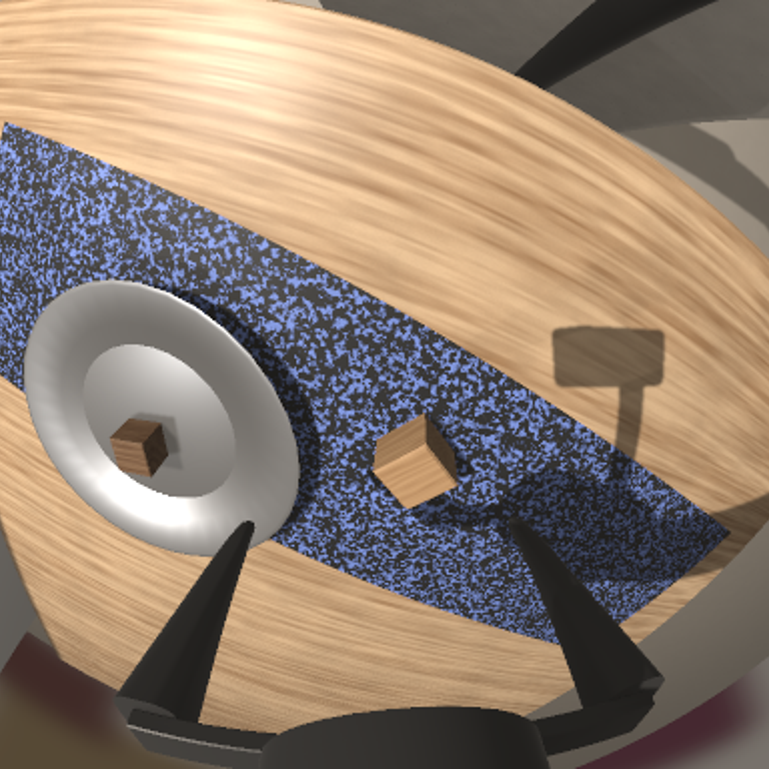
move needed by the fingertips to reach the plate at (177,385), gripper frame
12.6 centimetres left / 2.9 centimetres up / 10.0 centimetres forward
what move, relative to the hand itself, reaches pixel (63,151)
19.4 centimetres left / 18.6 centimetres up / 8.4 centimetres forward
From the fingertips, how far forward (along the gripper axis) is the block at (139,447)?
approx. 8.1 centimetres
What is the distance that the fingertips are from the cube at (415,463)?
approx. 6.1 centimetres
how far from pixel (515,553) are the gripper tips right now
approx. 18.4 centimetres
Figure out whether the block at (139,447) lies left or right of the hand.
left
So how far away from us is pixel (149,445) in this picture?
approx. 25.8 centimetres
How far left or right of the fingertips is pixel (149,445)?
14.7 centimetres left
